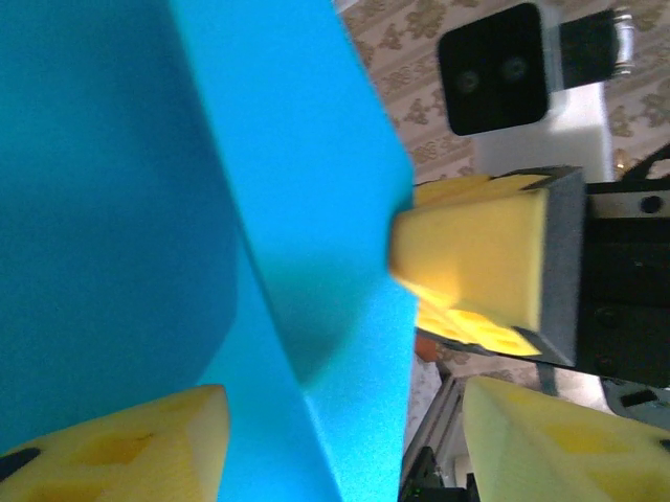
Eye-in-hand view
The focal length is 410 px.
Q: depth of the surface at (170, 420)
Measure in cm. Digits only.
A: 7.3
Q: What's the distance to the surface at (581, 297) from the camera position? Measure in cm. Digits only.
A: 13.6
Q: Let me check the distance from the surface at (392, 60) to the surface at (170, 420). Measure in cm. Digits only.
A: 76.2
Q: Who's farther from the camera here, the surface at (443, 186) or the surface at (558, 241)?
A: surface at (443, 186)
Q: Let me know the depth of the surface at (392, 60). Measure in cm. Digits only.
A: 72.5
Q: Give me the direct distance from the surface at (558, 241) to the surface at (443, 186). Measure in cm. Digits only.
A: 4.4
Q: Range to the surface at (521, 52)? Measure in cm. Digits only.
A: 14.6
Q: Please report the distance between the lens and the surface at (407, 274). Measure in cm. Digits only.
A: 10.1
